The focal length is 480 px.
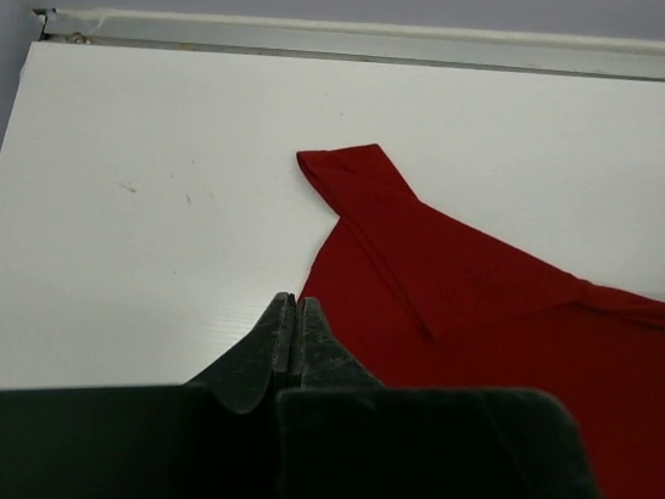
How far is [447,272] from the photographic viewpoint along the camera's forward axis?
349mm

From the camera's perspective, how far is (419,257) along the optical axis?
35.4 centimetres

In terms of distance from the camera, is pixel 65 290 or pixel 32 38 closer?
pixel 65 290

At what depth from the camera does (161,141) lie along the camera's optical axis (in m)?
0.400

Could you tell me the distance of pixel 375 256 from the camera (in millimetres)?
359

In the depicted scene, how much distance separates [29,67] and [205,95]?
174 millimetres

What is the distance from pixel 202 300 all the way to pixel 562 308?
0.265 metres

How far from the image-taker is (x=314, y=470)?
0.031 meters

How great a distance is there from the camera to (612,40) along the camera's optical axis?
390 mm

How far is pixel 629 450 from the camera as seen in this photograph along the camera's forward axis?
31.8cm

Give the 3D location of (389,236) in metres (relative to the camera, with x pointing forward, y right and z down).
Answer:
(0.359, 0.042, -0.009)

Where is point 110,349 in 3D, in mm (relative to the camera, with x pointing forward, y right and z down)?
(363, -173, 78)

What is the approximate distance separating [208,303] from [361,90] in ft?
0.696

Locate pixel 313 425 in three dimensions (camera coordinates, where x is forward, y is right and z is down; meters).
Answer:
(0.033, -0.001, 0.012)

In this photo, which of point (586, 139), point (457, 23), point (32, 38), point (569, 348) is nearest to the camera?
point (569, 348)

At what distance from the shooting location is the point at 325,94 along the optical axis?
0.397 m

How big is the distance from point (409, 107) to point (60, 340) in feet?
1.101

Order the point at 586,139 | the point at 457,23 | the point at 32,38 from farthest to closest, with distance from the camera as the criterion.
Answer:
the point at 32,38 → the point at 457,23 → the point at 586,139

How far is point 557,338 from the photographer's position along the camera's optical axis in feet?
1.106

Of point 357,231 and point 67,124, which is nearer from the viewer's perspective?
point 357,231

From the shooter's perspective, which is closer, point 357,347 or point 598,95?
point 357,347

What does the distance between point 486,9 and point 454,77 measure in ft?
0.185

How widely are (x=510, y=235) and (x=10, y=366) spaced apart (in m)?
0.403
